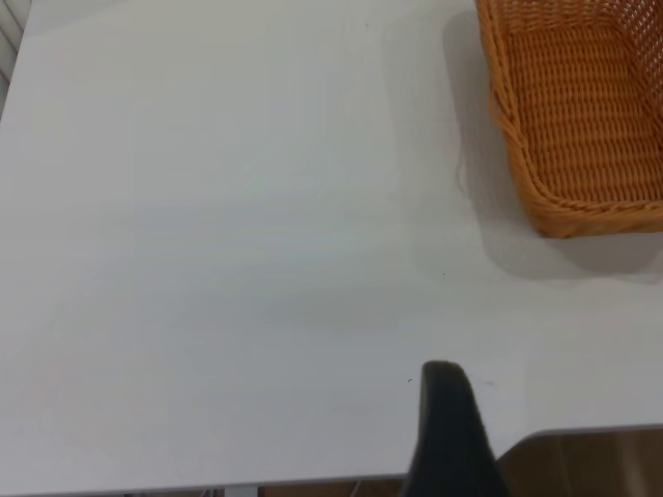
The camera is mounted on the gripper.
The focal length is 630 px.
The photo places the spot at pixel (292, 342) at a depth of 504mm.
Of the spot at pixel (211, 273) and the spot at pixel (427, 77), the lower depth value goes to the spot at pixel (211, 273).
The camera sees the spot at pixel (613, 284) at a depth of 525mm.
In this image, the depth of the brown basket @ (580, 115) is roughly 587mm.
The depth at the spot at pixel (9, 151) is 594mm.
